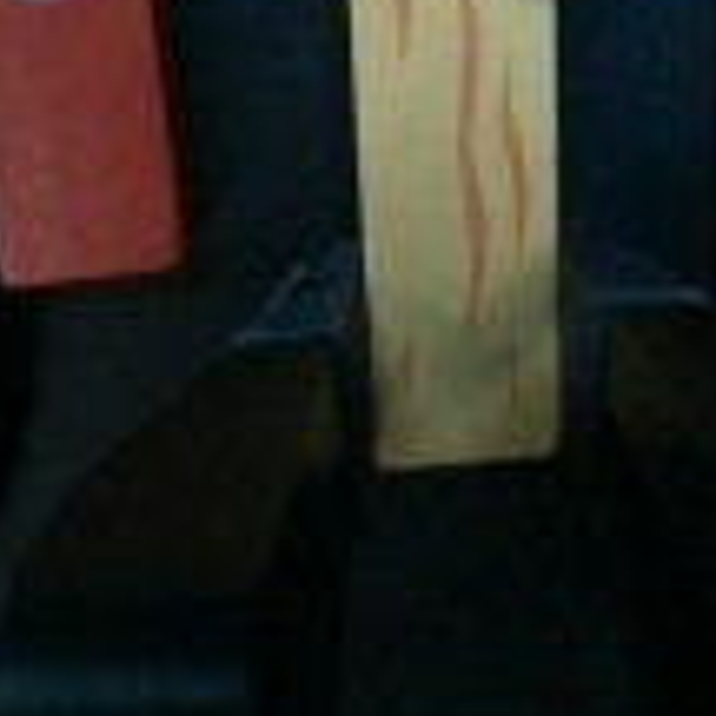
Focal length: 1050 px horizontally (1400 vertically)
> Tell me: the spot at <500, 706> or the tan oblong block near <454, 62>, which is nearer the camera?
the tan oblong block near <454, 62>
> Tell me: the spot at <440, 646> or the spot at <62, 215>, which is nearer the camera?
the spot at <62, 215>
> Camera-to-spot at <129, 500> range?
8.7cm
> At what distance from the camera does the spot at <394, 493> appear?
15.2cm
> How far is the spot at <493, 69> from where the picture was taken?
12.2cm
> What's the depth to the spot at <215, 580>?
7.8cm
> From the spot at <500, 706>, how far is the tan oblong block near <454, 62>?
7.7cm
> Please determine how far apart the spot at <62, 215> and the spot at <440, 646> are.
7.2cm
